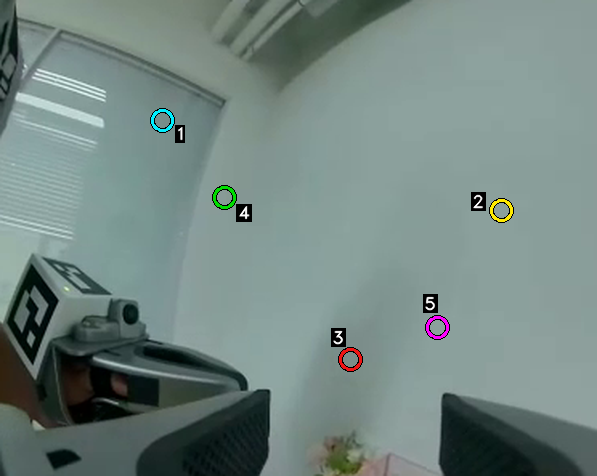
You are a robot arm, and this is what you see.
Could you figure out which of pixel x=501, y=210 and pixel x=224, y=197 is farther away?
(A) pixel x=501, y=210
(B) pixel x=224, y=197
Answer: B
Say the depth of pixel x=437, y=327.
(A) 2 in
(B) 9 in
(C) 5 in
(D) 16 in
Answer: D
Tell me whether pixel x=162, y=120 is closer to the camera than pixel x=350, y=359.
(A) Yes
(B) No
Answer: B
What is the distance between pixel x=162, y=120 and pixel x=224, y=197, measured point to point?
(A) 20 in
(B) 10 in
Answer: A
